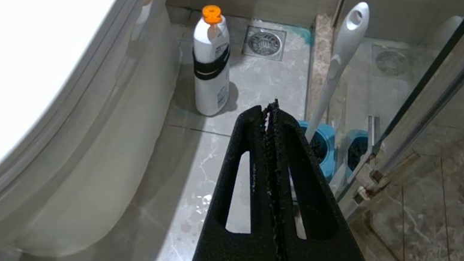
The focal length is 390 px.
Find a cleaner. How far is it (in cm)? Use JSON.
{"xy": [210, 33], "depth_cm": 64.6}
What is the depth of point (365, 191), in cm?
48.1
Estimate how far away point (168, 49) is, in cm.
83.4
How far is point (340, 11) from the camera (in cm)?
88.4
